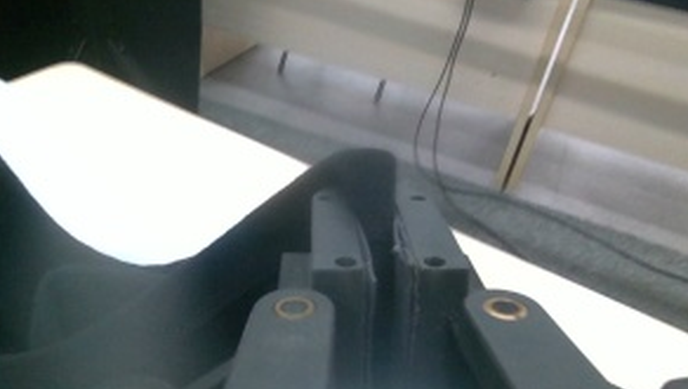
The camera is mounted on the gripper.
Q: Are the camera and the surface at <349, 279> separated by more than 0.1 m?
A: no
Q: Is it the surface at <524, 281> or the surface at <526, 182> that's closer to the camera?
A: the surface at <524, 281>
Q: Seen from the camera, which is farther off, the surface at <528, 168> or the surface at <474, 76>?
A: the surface at <528, 168>
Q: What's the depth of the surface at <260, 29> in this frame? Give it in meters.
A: 1.60 m
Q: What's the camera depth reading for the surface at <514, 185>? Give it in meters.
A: 1.54 m
